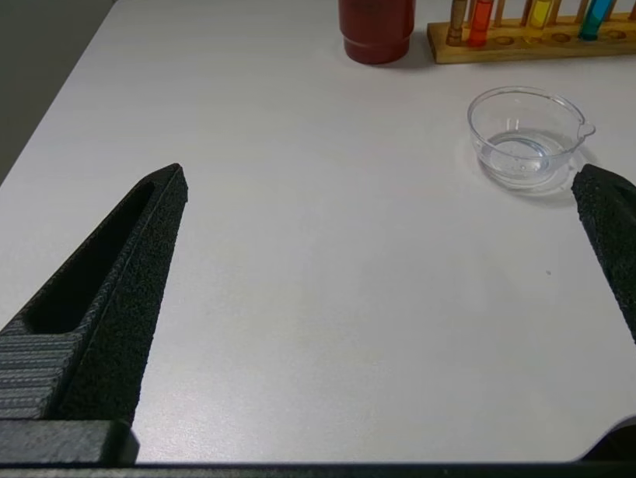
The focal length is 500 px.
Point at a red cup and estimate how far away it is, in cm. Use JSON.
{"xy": [375, 1], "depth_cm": 46.8}
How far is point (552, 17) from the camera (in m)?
0.511
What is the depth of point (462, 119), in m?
0.448
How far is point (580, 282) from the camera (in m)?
0.328
